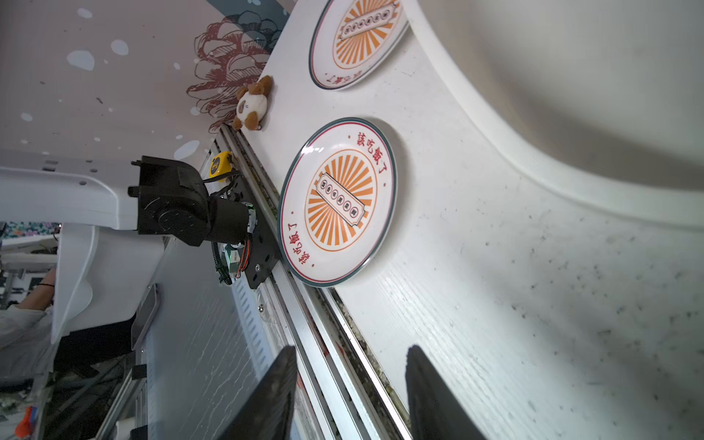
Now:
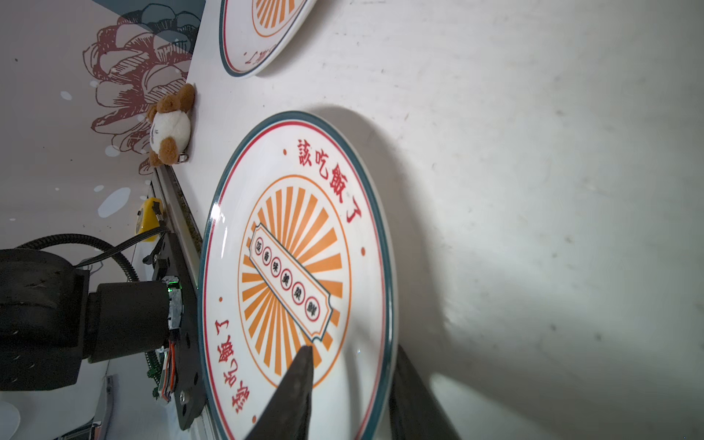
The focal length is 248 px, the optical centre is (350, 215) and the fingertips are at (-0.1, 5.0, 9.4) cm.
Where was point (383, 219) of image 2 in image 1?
[397, 168]
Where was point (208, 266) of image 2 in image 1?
[286, 193]
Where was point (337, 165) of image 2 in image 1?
[378, 147]
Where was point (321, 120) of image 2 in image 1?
[375, 125]
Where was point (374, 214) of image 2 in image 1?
[394, 166]
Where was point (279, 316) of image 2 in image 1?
[333, 218]
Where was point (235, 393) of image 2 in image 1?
[300, 256]
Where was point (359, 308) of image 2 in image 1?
[380, 207]
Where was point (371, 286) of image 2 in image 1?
[386, 199]
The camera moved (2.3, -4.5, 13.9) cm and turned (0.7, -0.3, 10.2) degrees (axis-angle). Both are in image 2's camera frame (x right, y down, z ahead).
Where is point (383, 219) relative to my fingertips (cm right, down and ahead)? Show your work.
Same point in image 1: (397, 168)
Lens distortion: small, but non-square pixels can throw off triangulation
Depth by eye: about 8.4 cm
Right of the camera = (x - centre x) * depth / focal length = (383 - 350) * 8.4 / 248 = 1.1 cm
Down from the camera = (y - centre y) * depth / focal length = (219 - 215) * 8.4 / 248 = 0.1 cm
Offset = (right, down, depth) - fingertips = (1.1, 0.1, 8.4) - (-0.1, 5.0, 9.4) = (1.2, -4.9, -1.0) cm
Between the fingers? no
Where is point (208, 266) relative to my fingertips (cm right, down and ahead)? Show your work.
Same point in image 1: (286, 193)
Lens distortion: small
With the camera's turn undone = (286, 193) rotated by (-0.7, 0.3, -10.2) degrees = (285, 208)
Shift in x = 285 - 208 = 77 px
Pixels from centre = 285 - 350 = -65 px
Depth = (focal length * move right - pixels from centre * move ahead) / shift = (248 * 2.3 - (-65) * 13.9) / 77 = (570.4 - (-903.5)) / 77 = 1473.9 / 77 = 19.1 cm
Right of the camera: about -11.0 cm
Down from the camera: about 3.7 cm
Offset = (right, down, depth) - fingertips = (-11.0, 3.7, 19.1) - (-0.1, 5.0, 9.4) = (-10.9, -1.3, 9.7) cm
Between the fingers? no
